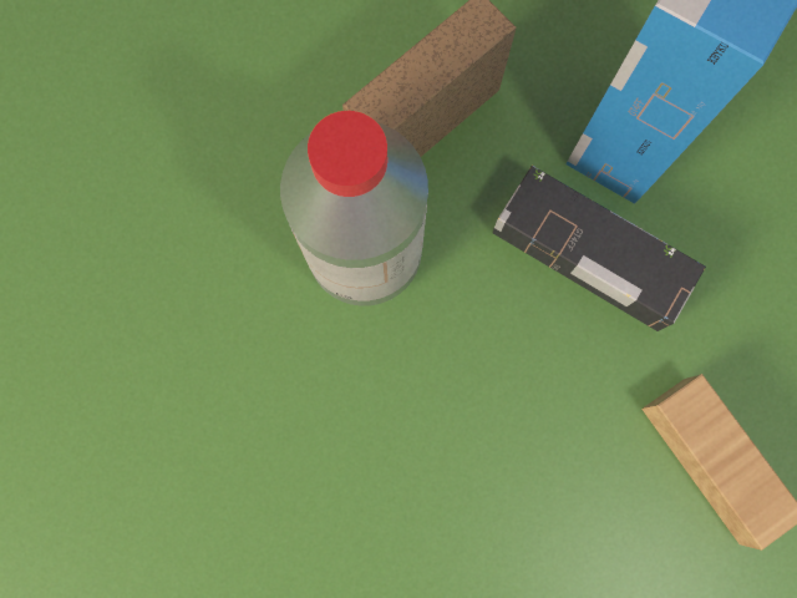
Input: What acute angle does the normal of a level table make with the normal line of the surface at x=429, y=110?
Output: 90 degrees
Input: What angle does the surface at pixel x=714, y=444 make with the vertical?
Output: 90 degrees
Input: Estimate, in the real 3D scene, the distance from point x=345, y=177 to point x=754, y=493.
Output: 10 in
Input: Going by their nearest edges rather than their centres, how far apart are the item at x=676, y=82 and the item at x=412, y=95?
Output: 2 in
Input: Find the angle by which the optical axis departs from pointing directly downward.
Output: 11 degrees
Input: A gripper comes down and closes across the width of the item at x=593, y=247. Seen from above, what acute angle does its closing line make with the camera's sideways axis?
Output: 57 degrees
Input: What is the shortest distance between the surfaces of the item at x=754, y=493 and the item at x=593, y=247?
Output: 1 in
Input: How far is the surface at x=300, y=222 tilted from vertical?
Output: 32 degrees
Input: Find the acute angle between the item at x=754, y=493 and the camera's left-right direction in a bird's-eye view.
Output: 56 degrees
